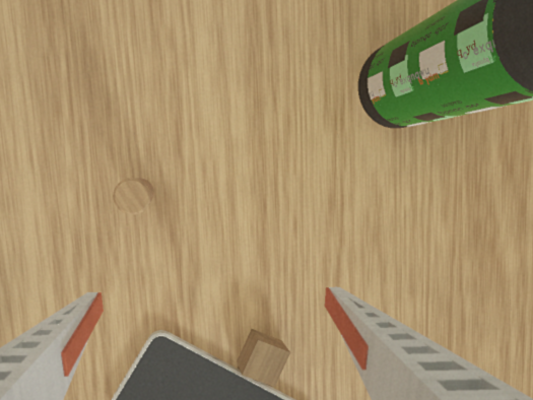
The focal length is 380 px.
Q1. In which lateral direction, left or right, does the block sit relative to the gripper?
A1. right

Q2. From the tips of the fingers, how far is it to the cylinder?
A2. 10.6 centimeters

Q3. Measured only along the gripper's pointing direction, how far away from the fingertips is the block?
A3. 13.2 centimeters

